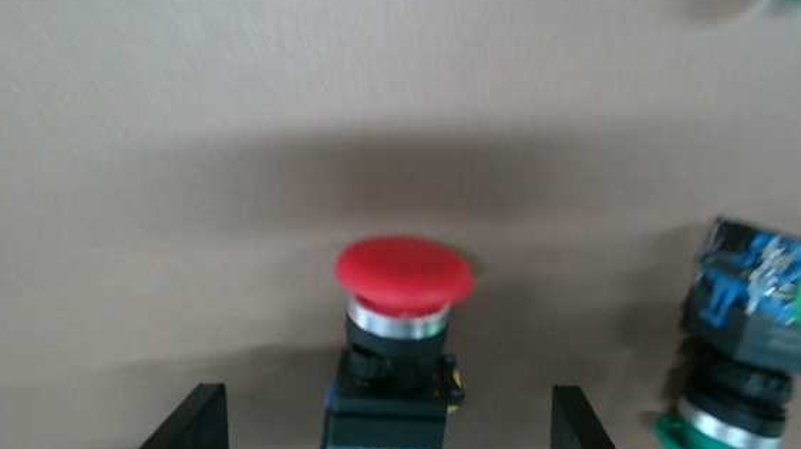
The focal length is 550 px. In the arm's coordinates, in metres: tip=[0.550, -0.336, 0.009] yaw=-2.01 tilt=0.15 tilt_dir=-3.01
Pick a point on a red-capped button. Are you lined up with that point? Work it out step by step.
Red-capped button: at (399, 375)
Going straight down, the gripper lands at: (390, 397)
Error right in the picture: about 0.002 m
Error up in the picture: about 0.014 m
Picture right, in the arm's axes = (cos(yaw), sin(yaw)) = (cos(-2.01), sin(-2.01)) = (-0.425, -0.905)
Picture up, in the arm's axes = (-sin(yaw), cos(yaw)) = (0.905, -0.425)
Move = error right * picture right + error up * picture up = 0.002 * (-0.425, -0.905) + 0.014 * (0.905, -0.425) = (0.012, -0.008) m
Goal = tip + move = (0.550, -0.336) + (0.012, -0.008) = (0.562, -0.344) m
Distance to move = sqrt(0.012^2 + (-0.008)^2) = 0.014 m
Lined up (within 0.02 m)? 0.014 < 0.02, so yes
